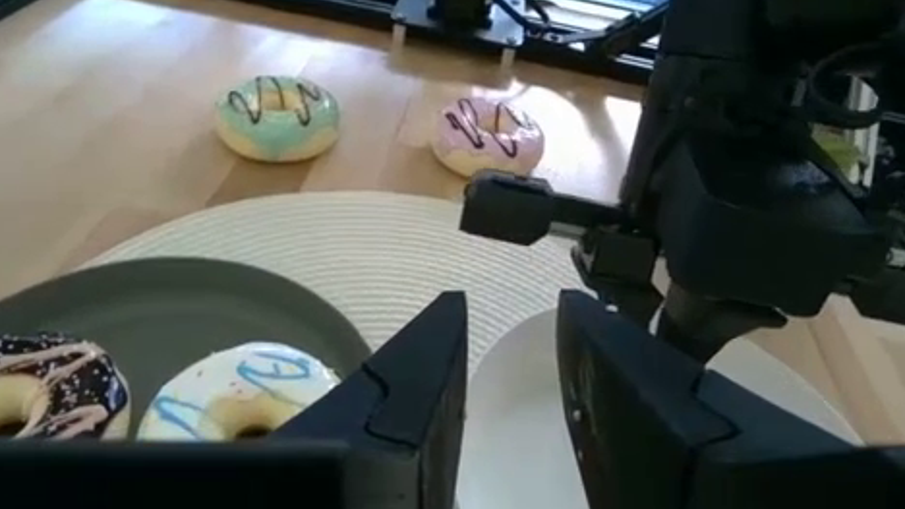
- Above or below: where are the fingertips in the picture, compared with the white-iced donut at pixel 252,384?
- Above
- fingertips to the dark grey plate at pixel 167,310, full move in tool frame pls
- Left: 5.9 inches, down: 3.6 inches, forward: 6.7 inches
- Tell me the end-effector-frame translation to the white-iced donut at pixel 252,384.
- Left: 3.7 inches, down: 3.7 inches, forward: 4.6 inches
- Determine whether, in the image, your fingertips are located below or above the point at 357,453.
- Above
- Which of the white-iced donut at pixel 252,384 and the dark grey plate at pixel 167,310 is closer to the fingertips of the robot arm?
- The white-iced donut
